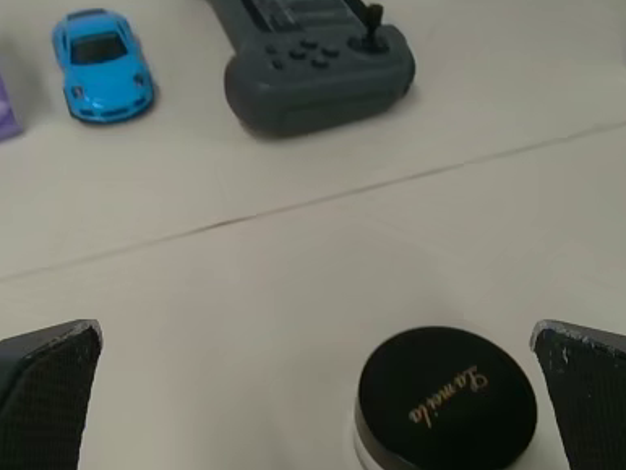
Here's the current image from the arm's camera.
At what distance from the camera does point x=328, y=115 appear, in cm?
31.3cm.
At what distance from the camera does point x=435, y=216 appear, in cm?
27.0cm.
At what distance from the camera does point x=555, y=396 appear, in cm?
10.0cm.
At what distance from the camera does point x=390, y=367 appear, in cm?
18.8cm.
